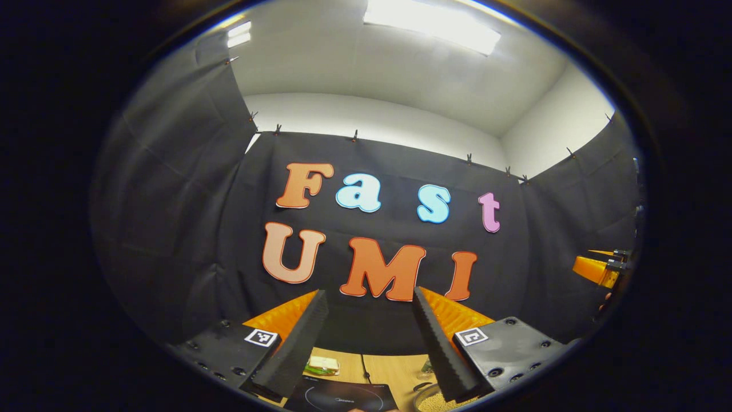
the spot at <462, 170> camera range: 90.1 centimetres.
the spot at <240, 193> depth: 78.9 centimetres.
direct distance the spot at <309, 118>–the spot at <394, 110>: 108.9 centimetres.
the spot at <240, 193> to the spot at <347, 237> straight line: 61.9 centimetres.
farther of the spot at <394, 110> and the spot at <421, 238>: The spot at <394, 110>.
